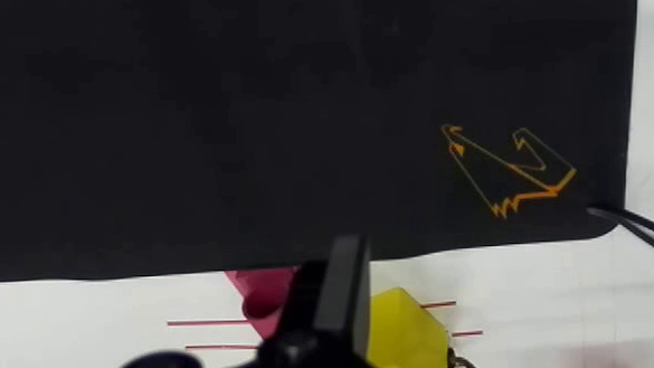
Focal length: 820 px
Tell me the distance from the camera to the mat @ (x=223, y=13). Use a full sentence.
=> The camera sees the mat @ (x=223, y=13) at a depth of 31.7 cm.
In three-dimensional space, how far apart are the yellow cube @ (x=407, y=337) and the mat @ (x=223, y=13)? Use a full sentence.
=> The real-world distance between the yellow cube @ (x=407, y=337) and the mat @ (x=223, y=13) is approximately 19.4 cm.
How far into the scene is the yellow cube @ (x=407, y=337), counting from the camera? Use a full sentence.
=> The image puts the yellow cube @ (x=407, y=337) at a depth of 41.9 cm.
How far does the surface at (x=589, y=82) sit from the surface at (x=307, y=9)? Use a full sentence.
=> Measured in 3D, the distance from the surface at (x=307, y=9) to the surface at (x=589, y=82) is 11.6 cm.
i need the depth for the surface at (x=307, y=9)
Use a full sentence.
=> The image puts the surface at (x=307, y=9) at a depth of 31.0 cm.
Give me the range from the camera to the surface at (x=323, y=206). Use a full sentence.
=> The surface at (x=323, y=206) has a depth from the camera of 38.8 cm.
